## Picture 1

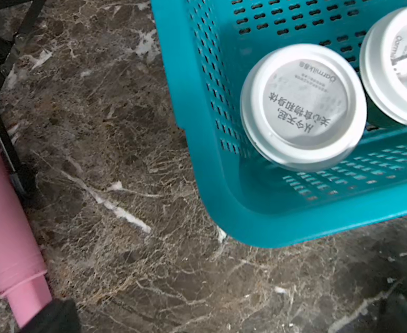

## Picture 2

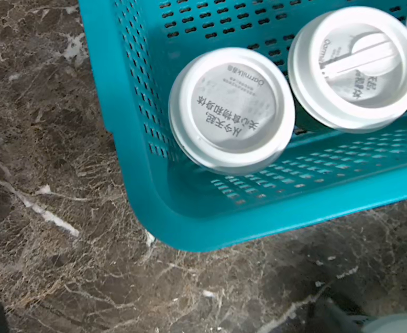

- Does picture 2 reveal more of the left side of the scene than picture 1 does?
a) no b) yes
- a
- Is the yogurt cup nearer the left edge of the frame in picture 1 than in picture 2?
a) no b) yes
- a
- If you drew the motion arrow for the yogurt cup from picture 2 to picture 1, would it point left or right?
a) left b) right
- b
